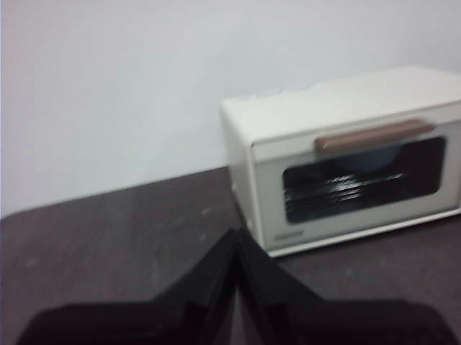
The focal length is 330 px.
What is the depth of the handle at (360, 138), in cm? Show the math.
True span ≈ 13.6 cm
Endpoints: (314, 147), (433, 124)
Span in the image = √((433 − 314)² + (147 − 124)²) = 121 px
Distance = focal length × true span ÷ span in the image = 330 × 13.6 ÷ 121 = 37.1 cm
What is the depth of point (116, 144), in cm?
70.8
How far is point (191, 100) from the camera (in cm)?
70.2
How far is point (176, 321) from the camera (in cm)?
5.3
